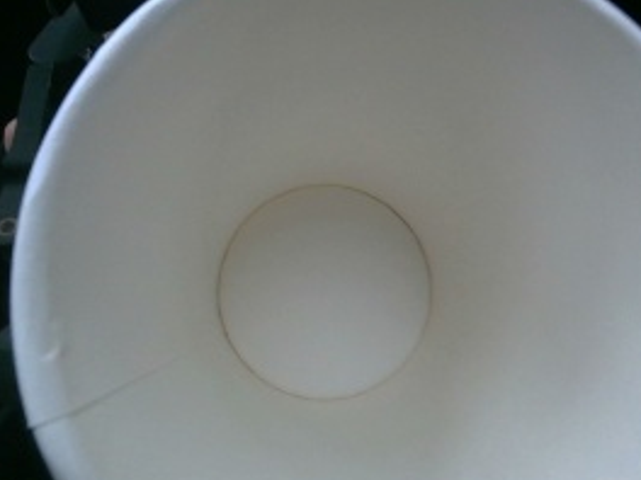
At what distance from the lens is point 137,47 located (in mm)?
65

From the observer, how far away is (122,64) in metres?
0.064

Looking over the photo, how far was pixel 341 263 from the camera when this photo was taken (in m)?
0.117

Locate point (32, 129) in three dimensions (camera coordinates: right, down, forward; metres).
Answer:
(-0.069, -0.027, 0.127)

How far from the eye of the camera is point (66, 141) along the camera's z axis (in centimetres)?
6.2

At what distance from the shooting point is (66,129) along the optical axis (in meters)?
0.062

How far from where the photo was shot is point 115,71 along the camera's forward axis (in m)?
0.064

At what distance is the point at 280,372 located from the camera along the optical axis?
114mm

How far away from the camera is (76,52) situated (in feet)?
0.469

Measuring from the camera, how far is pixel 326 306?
0.380 ft
